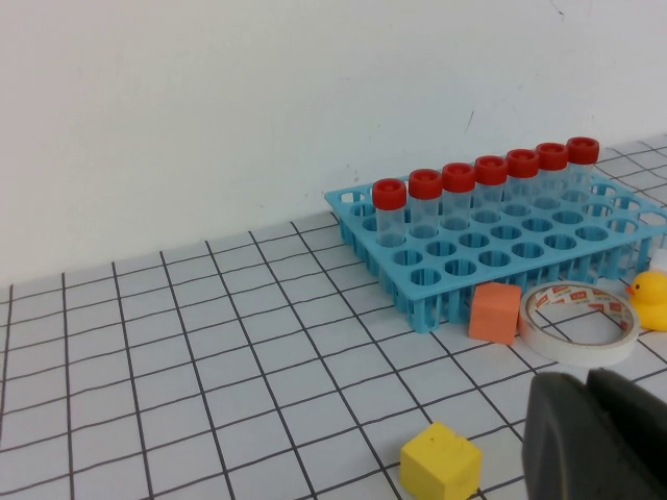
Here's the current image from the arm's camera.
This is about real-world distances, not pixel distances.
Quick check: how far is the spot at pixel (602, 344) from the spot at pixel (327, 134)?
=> 13.1 in
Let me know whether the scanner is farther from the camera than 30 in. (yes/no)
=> No scanner in view, so I can't say.
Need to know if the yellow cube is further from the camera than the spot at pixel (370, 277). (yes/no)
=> no
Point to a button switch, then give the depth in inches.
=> I can't tell, because I don't see any button switch.
